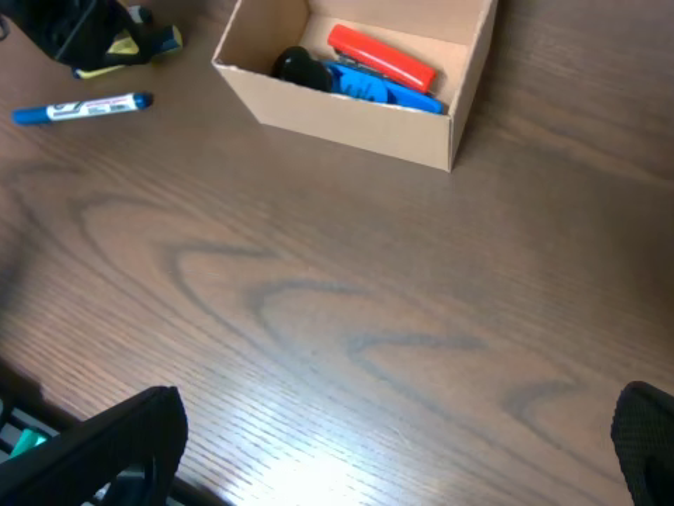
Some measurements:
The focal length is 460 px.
1. How far must the fingertips go to be at the box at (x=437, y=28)? Use inches.
16.3
2. what is distance of the red marker to the camera
Use inches.
15.7
3. Vertical misalignment, gripper frame, to the red marker: how much and which way? Use inches.
2.7 up
4. In which direction and by how much should the end effector translate sideways to align with the red marker? Use inches.
1.2 left
